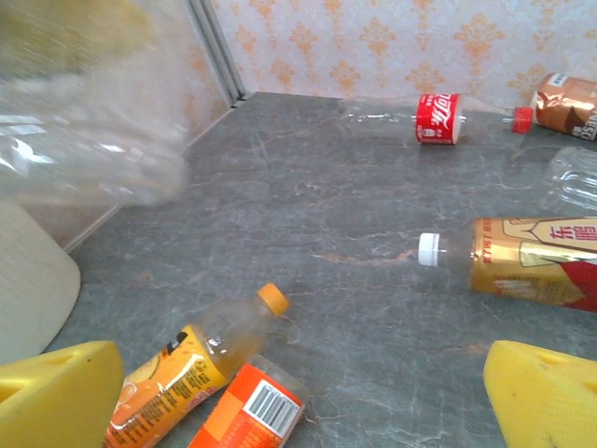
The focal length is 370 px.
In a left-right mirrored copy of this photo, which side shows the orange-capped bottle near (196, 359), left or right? right
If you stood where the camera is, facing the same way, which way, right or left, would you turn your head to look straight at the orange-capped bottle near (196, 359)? left
